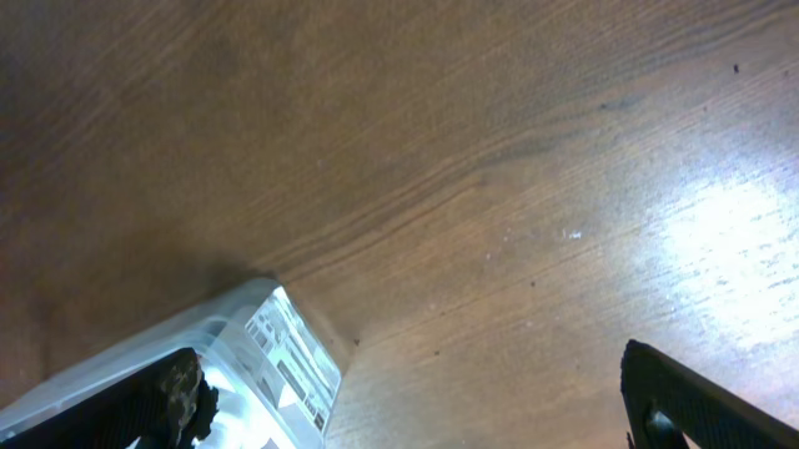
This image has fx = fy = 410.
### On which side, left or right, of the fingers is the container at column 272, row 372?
Left.

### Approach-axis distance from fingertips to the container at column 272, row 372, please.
4.6 in.

